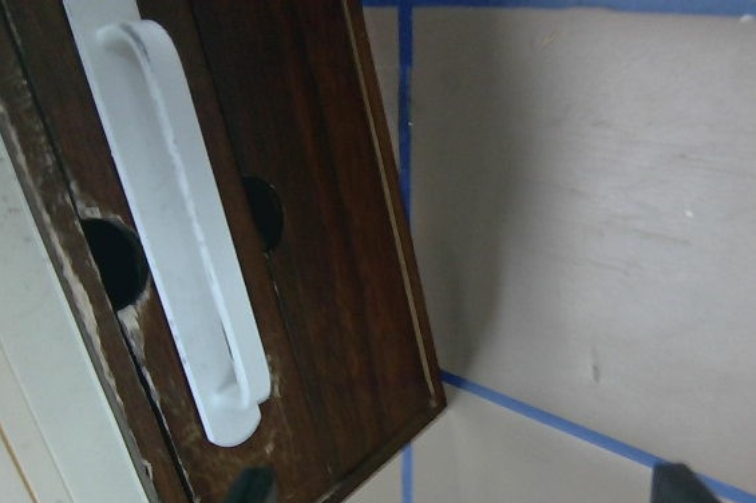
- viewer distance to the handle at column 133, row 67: 238 millimetres
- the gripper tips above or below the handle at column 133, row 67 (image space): below
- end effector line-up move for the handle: 122 millimetres left / 115 millimetres up
